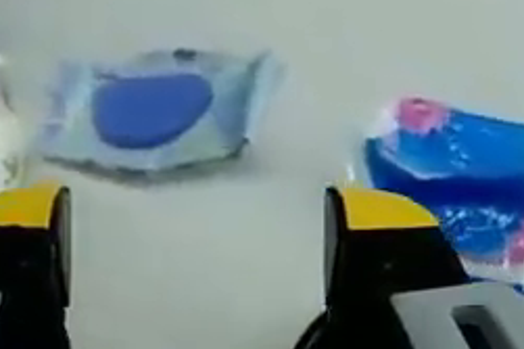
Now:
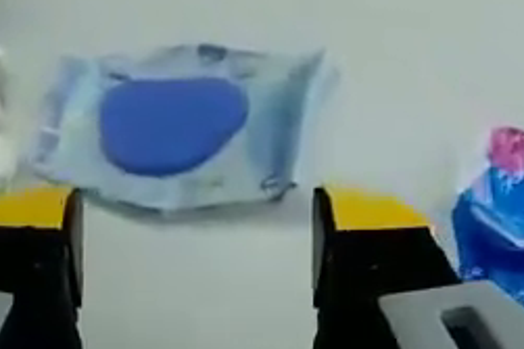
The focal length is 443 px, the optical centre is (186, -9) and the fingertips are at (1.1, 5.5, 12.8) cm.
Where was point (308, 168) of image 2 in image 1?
[259, 131]
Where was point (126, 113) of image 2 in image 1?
[115, 104]
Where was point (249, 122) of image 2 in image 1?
[214, 103]
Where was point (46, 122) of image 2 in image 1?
[50, 113]
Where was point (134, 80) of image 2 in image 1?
[121, 78]
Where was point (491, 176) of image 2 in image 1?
[400, 132]
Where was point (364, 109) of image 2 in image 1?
[303, 91]
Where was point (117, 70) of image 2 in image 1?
[107, 71]
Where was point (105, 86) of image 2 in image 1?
[96, 85]
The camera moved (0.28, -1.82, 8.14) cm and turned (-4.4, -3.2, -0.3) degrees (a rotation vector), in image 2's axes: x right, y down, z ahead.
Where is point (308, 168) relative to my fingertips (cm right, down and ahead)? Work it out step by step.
In image 1: (259, 131)
Lens distortion: too large to triangulate
Estimated depth ≈ 22.6 cm
Right of the camera ≈ 6.8 cm
Down from the camera ≈ 9.9 cm
From the fingertips = (right, down, depth) − fingertips = (6.8, 9.9, 22.6) − (1.1, 5.5, 12.8) = (5.7, 4.4, 9.8) cm
Between the fingers? no
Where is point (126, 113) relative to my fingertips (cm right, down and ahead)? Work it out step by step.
In image 1: (115, 104)
Lens distortion: small
Corrected for the turn = (115, 104) rotated by (4.4, 3.2, 0.3) degrees = (141, 67)
Shift in y = 67 − 113 = -46 px
Pixels from centre = 67 − (-9) = 76 px
Depth = (focal length × move down − pixels from centre × move ahead) ÷ shift = (443 × (-1.82) − 76 × 8.14) ÷ (-46) = (-806.26 − 618.64) ÷ (-46) = -1424.9 ÷ (-46) = 31.0 cm
Right of the camera ≈ -4.3 cm
Down from the camera ≈ 8.9 cm
From the fingertips = (right, down, depth) − fingertips = (-4.3, 8.9, 31.0) − (1.1, 5.5, 12.8) = (-5.4, 3.4, 18.2) cm
Between the fingers? no
